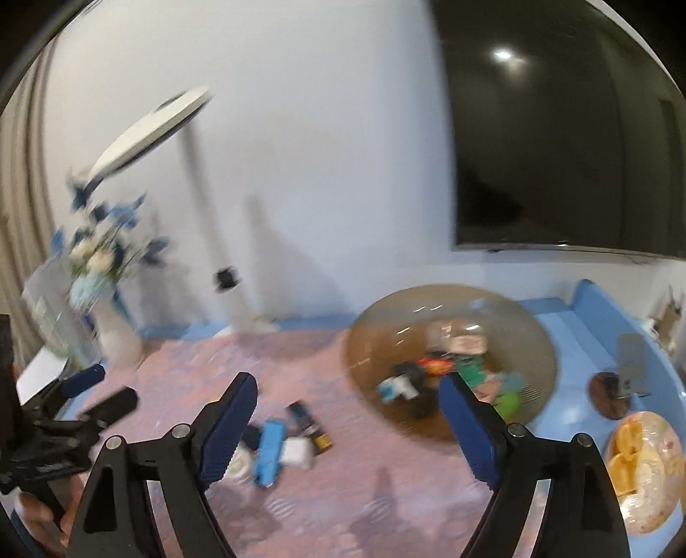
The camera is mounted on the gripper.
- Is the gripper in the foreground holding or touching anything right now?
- no, its jaws are open and empty
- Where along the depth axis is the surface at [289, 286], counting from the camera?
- Roughly 0.487 m from the viewpoint.
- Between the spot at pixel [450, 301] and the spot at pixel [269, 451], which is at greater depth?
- The spot at pixel [450, 301] is deeper.
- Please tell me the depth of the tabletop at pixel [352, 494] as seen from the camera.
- Around 0.218 m.
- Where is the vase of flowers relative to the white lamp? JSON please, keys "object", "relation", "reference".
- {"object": "vase of flowers", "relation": "next to", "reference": "white lamp"}
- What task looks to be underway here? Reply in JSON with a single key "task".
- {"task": "sorting or picking up small items on a table"}
